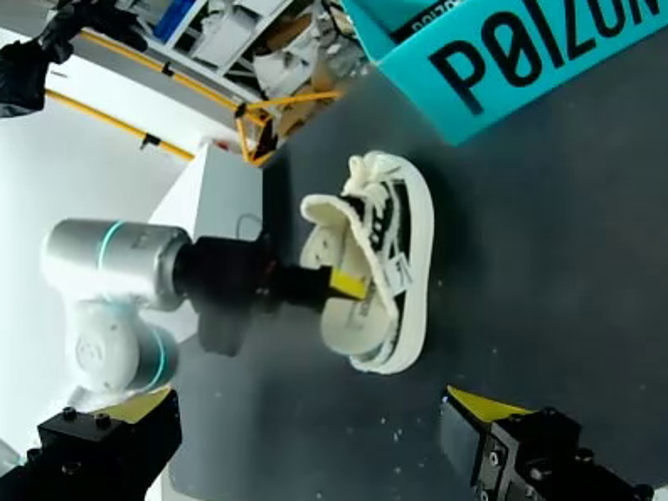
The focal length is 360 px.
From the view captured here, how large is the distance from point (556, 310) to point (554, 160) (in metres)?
0.152

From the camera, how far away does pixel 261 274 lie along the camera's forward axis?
33.1 cm

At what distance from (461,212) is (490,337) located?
140 millimetres

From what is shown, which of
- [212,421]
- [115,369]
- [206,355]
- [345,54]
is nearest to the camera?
[115,369]

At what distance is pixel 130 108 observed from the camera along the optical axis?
194.0cm

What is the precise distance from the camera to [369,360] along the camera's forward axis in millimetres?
330

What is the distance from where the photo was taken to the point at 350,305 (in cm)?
34.8

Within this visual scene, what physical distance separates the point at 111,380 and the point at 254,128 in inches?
93.70

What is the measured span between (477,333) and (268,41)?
8.597 ft

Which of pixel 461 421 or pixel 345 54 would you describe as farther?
pixel 345 54

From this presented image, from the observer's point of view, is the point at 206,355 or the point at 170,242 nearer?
the point at 170,242

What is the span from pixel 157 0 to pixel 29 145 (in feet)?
4.647

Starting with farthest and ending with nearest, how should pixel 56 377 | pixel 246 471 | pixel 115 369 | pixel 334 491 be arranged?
pixel 56 377 > pixel 246 471 > pixel 334 491 > pixel 115 369

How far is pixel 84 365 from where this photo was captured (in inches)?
12.03

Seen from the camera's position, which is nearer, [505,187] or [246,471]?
[505,187]

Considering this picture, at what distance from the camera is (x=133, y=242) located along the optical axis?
0.330 meters

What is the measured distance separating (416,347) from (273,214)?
0.410 metres

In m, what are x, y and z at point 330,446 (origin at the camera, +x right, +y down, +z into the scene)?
(-0.001, 0.235, 0.383)

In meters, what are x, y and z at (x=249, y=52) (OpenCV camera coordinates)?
(-0.633, -1.565, 2.433)

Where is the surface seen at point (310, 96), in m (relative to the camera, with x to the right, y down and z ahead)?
(-0.140, -0.987, 2.126)

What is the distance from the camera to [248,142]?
7.779 feet

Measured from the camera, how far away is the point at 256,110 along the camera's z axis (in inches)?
93.00

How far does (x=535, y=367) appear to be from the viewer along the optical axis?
10.30 inches
